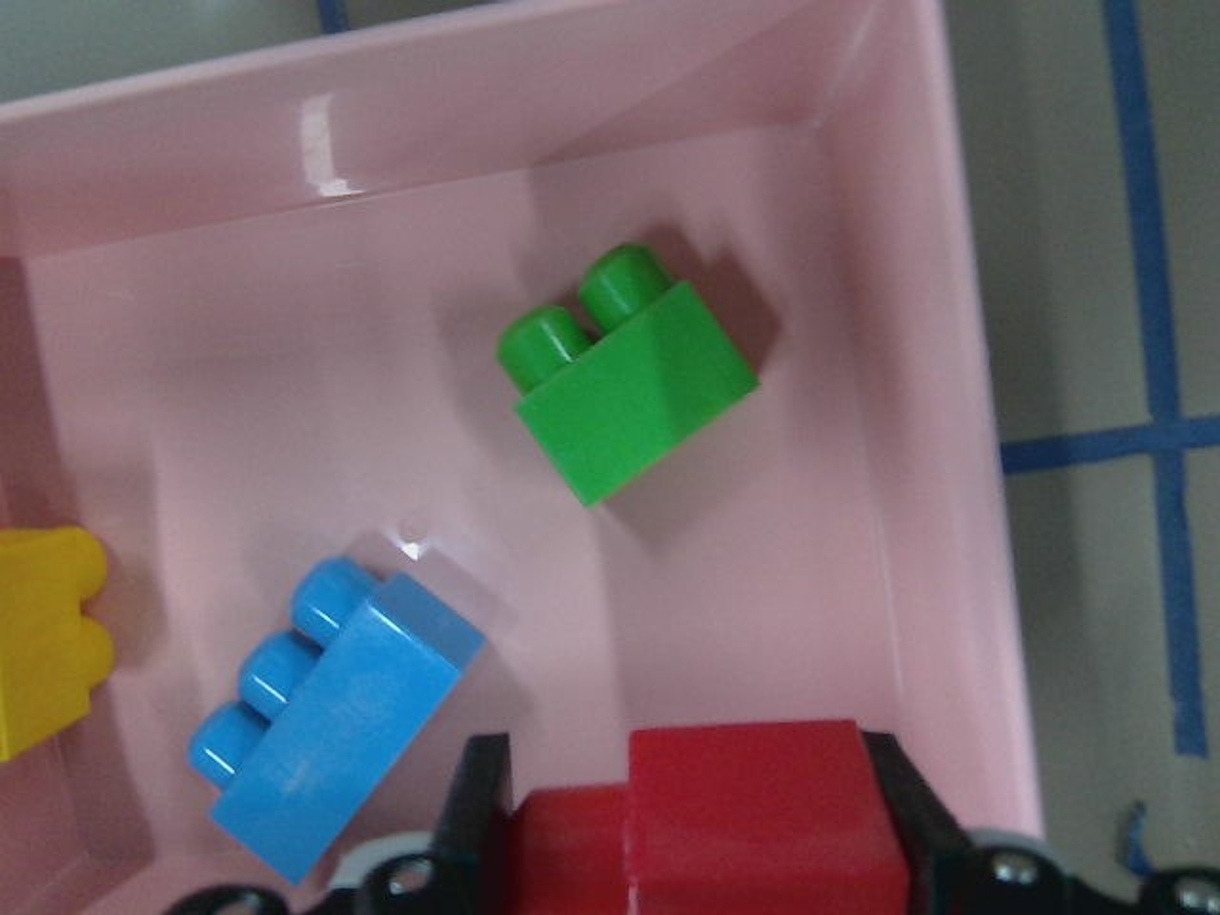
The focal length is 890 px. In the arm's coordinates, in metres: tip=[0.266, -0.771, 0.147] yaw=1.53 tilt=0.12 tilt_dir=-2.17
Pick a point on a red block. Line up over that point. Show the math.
Red block: pixel (742, 813)
Spot straight below the gripper: (679, 776)
Error right in the image ≈ 0.011 m
Error up in the image ≈ 0.007 m, after correcting for the viewing angle (in raw pixels, the point is below the landing spot)
Image right, in the arm's axes = (cos(yaw), sin(yaw)) = (cos(1.53), sin(1.53)) = (0.041, 0.999)
Image up, in the arm's axes = (-sin(yaw), cos(yaw)) = (-0.999, 0.041)
Move = error right × image right + error up × image up = 0.011 × (0.041, 0.999) + 0.007 × (-0.999, 0.041) = (-0.007, 0.011) m
Goal = tip + move = (0.266, -0.771) + (-0.007, 0.011) = (0.259, -0.760) m
Length of the move = √((-0.007)² + 0.011²) = 0.013 m
Already lined up (within 0.02 m)? 0.013 < 0.02, so yes
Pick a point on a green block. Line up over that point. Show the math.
Green block: pixel (631, 391)
Spot straight below the gripper: (679, 776)
Error right in the image ≈ -0.016 m
Error up in the image ≈ 0.071 m
Image right, in the arm's axes = (cos(yaw), sin(yaw)) = (cos(1.53), sin(1.53)) = (0.041, 0.999)
Image up, in the arm's axes = (-sin(yaw), cos(yaw)) = (-0.999, 0.041)
Move = error right × image right + error up × image up = -0.016 × (0.041, 0.999) + 0.071 × (-0.999, 0.041) = (-0.072, -0.013) m
Goal = tip + move = (0.266, -0.771) + (-0.072, -0.013) = (0.194, -0.784) m
Length of the move = √((-0.072)² + (-0.013)²) = 0.073 m
Already lined up (within 0.02 m)? 0.073 ≥ 0.02, so no
